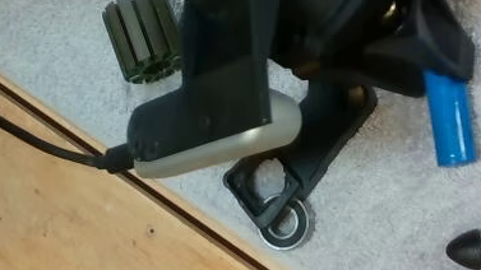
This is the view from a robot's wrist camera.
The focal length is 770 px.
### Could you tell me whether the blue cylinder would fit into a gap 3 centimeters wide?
Yes

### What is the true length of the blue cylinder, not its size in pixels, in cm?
Around 4.3 centimeters long.

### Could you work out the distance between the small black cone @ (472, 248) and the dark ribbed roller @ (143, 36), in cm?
It's about 20.8 centimeters.

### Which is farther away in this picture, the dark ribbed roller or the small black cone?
The dark ribbed roller is deeper.

